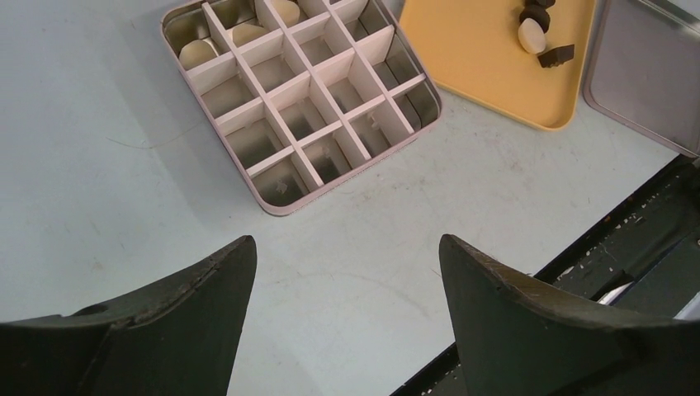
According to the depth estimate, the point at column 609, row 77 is 43 centimeters from the camera.
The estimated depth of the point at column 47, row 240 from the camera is 28 centimeters.
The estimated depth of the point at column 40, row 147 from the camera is 29 centimeters.
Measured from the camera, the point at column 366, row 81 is 32 centimeters away.
